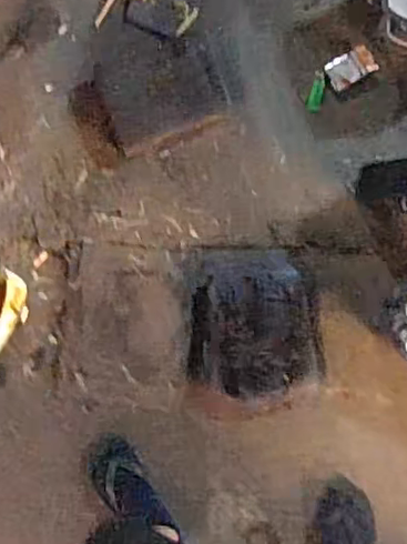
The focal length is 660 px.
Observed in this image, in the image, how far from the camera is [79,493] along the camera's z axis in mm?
1369

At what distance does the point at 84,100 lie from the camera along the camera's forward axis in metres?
1.448

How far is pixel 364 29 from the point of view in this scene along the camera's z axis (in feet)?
4.625

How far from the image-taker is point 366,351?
4.471ft

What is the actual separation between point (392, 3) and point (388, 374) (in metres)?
0.736

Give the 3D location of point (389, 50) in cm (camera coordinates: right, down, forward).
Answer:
(38.1, -45.5, 135.8)

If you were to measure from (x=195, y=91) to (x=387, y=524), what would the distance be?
0.970 metres

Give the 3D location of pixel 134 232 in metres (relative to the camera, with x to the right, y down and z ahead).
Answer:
(-0.147, -0.085, 1.401)

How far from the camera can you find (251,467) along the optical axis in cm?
135.1

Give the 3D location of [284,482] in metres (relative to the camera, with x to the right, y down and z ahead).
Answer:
(0.159, 0.416, 1.354)

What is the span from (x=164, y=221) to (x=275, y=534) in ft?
2.172

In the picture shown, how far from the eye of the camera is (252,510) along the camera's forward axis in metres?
1.342

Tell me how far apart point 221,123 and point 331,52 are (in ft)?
0.913

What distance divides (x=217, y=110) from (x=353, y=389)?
25.66 inches

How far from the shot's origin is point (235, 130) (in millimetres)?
1441

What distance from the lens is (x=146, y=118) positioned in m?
1.426

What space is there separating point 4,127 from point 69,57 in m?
0.213

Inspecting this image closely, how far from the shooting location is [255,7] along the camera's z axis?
144.2cm
